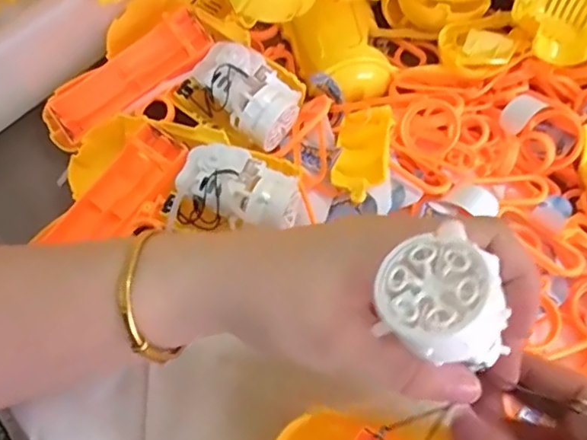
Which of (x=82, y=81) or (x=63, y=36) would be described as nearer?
(x=63, y=36)

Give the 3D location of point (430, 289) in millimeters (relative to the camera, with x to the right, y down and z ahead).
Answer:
(41, 21, 169)

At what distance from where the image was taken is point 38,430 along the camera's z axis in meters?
0.277

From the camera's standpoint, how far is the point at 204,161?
31.1cm

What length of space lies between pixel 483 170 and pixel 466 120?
0.033 metres

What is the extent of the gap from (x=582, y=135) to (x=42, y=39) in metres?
0.311

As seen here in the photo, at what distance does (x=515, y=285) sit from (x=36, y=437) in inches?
9.24

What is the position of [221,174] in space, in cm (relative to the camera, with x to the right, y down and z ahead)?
(-3.9, -2.5, 30.6)

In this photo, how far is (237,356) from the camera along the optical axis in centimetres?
30.0

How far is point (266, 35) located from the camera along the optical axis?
408 mm

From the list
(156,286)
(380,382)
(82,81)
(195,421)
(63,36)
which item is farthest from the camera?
(82,81)

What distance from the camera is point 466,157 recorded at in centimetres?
33.9

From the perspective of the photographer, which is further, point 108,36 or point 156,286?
point 108,36

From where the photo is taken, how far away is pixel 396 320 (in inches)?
6.63

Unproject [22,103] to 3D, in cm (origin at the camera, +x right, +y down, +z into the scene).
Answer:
(-17.4, -7.5, 35.9)

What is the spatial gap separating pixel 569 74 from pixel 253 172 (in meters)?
0.207

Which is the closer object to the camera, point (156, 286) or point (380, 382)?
point (380, 382)

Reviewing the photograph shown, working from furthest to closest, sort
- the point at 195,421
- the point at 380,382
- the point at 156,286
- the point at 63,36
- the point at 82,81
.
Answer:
the point at 82,81 → the point at 63,36 → the point at 195,421 → the point at 156,286 → the point at 380,382

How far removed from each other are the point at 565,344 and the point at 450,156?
0.121 metres

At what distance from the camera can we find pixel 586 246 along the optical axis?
32.2 centimetres

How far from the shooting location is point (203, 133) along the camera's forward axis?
330 mm

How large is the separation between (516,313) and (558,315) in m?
0.116

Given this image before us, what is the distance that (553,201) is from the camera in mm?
331
